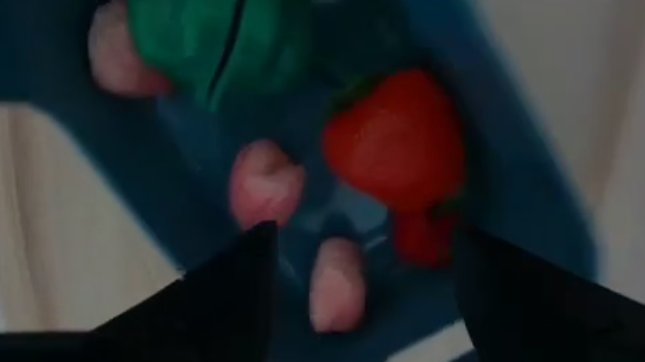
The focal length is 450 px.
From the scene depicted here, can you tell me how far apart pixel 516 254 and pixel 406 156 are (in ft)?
0.160

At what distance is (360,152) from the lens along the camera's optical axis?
0.129 meters

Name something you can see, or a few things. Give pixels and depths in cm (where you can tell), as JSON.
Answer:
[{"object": "teal tupperware", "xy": [502, 151]}, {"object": "red strawberry", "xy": [397, 138], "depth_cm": 12.7}]

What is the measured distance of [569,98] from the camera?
0.501ft

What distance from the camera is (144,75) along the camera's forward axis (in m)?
0.133

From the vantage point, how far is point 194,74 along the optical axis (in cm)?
11.4

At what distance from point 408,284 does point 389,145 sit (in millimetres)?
62

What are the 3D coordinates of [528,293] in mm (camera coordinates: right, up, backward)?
(33, -18, -73)

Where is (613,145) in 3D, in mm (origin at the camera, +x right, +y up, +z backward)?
(103, 13, -157)

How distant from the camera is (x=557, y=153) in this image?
15.9cm

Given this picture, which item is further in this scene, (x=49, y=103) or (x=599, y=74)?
(x=599, y=74)

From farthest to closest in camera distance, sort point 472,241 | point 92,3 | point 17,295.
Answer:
point 17,295
point 92,3
point 472,241

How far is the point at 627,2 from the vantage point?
5.60 inches

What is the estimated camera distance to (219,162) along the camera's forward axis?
6.31 inches

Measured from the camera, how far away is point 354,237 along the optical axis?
0.547 feet

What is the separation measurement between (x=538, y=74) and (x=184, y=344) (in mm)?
142

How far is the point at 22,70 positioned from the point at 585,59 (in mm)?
172

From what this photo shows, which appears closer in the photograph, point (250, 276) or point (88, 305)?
point (250, 276)
